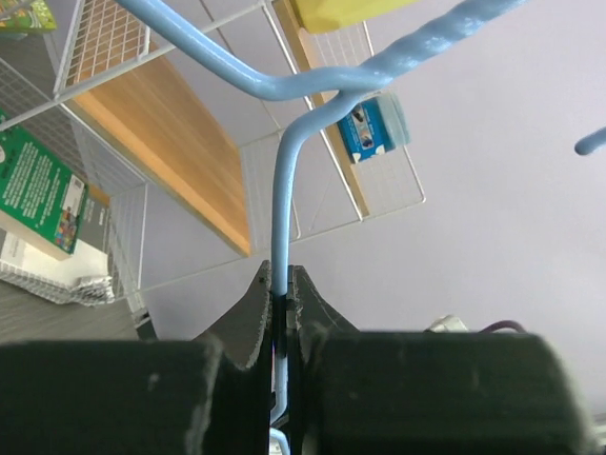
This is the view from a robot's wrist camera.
The picture puts the spot at [102, 296] at a depth of 21.3 inches.
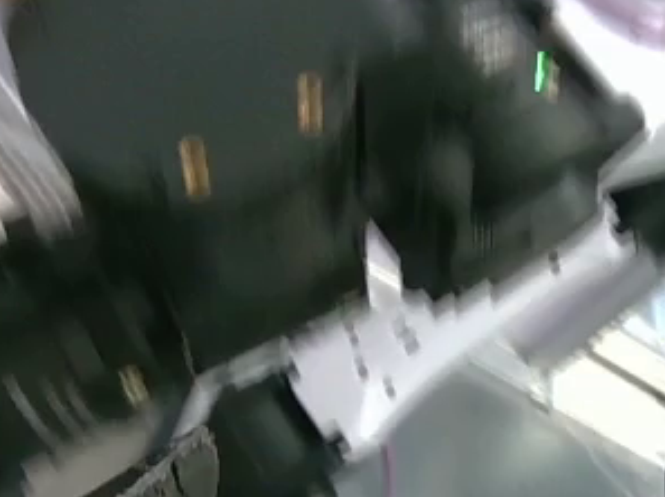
The picture puts the spot at [278, 245] at a depth of 7.0 inches.
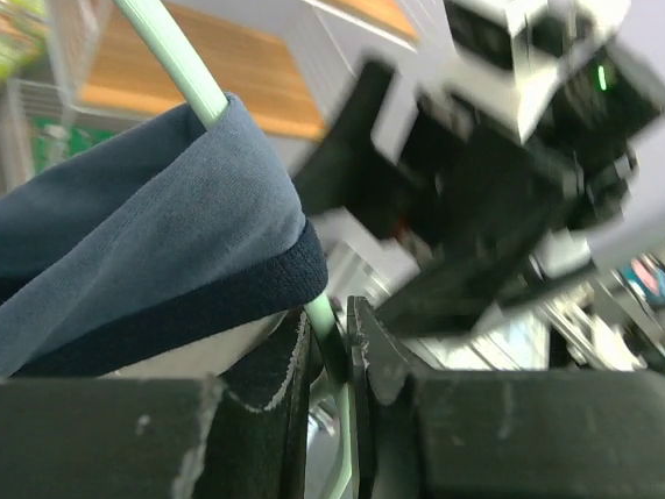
The picture puts the spot at [605, 115] at a depth of 9.4 inches.
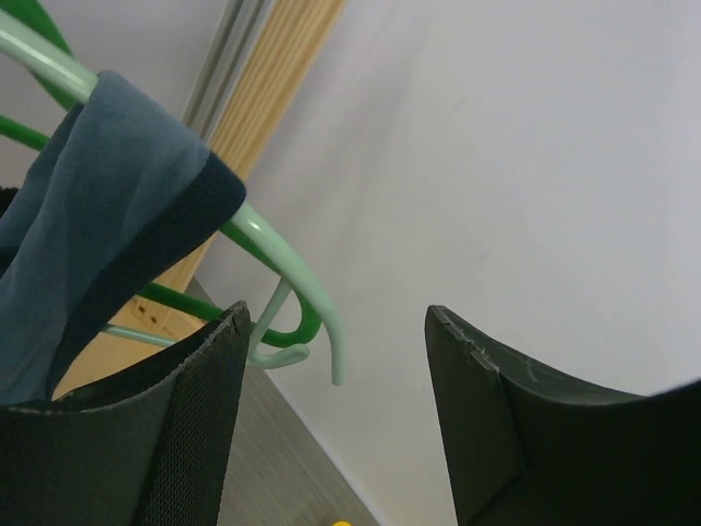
The picture puts the spot at [579, 285] at a depth of 15.6 inches.
